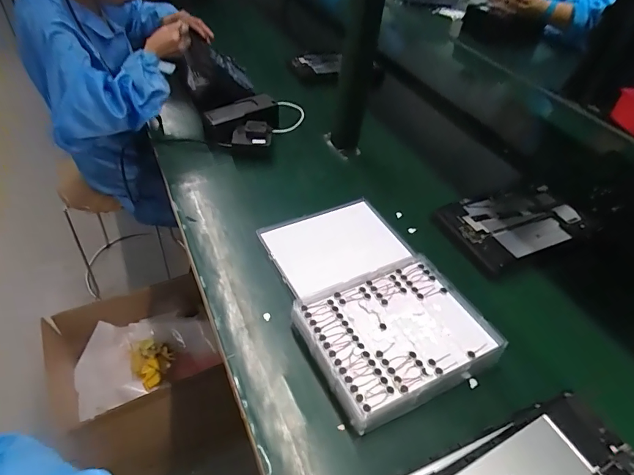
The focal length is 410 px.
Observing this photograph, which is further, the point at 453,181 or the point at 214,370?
the point at 453,181

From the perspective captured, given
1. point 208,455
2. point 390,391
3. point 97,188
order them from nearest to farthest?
point 390,391 → point 208,455 → point 97,188

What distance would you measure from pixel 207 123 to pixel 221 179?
0.125m

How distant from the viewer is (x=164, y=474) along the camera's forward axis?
35.99 inches

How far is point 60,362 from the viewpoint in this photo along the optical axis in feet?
3.120

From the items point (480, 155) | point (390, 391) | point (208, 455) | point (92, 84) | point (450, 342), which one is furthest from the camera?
point (480, 155)

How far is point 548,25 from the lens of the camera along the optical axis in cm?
138.4

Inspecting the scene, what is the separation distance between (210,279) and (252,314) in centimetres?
8.1

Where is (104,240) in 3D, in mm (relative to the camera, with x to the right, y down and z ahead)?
(-848, 14, 1592)

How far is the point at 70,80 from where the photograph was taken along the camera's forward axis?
78.5cm

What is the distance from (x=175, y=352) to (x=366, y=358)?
2.209ft

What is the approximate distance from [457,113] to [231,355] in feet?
3.620

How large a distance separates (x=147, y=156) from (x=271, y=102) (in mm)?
370

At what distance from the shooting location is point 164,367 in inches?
38.63

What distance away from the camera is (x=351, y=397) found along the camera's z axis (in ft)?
1.509

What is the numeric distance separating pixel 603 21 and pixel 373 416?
109.6 centimetres

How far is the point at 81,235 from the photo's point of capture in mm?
1588

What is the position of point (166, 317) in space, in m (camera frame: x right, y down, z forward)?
(-0.391, 0.208, 1.047)

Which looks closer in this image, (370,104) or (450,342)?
(450,342)

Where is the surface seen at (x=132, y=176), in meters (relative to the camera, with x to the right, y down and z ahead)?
(-0.495, -0.164, 1.075)

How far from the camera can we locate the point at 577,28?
1.322 metres

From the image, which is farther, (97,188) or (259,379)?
(97,188)

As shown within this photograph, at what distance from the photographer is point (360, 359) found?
0.493 m
